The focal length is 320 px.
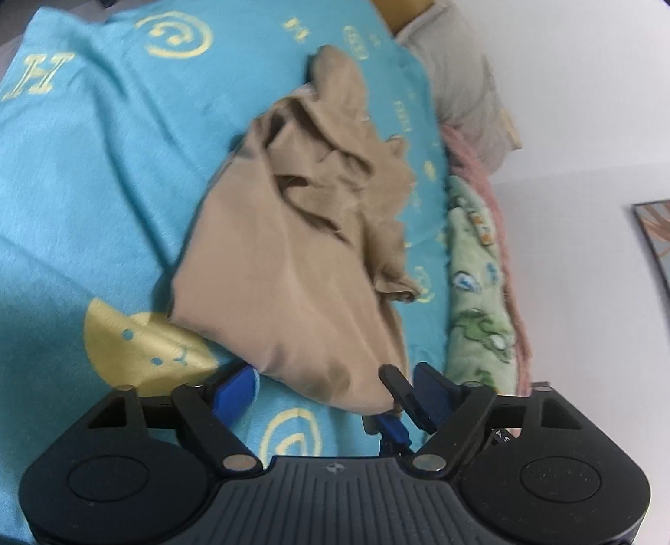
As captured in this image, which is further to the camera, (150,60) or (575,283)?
(575,283)

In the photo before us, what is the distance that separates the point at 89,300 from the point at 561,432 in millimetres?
184

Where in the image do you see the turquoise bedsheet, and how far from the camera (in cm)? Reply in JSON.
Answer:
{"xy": [95, 184], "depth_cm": 12.9}

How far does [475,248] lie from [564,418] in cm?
76.0

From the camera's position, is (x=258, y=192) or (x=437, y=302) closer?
(x=258, y=192)

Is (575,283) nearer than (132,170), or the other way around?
(132,170)

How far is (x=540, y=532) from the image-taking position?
32 millimetres

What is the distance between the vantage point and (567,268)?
941 mm

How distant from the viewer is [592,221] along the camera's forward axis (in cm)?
96.8

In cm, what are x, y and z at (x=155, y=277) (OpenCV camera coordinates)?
(-9.5, 0.1, 15.3)

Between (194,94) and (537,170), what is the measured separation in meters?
1.487

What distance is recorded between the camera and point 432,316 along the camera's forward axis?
61.7 cm

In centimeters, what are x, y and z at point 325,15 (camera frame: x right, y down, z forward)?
(-1.7, -42.8, 41.0)

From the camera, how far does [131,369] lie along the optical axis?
13.1cm

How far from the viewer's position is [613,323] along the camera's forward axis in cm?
73.8

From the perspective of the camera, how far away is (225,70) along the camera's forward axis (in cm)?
22.3

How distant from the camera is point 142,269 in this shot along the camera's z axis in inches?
5.78

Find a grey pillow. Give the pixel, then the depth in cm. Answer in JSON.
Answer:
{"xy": [463, 84], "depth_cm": 84.6}

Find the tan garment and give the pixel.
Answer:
(290, 267)

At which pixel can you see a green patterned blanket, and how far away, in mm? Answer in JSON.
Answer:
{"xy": [476, 301], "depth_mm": 691}

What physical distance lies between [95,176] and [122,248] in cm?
4.3
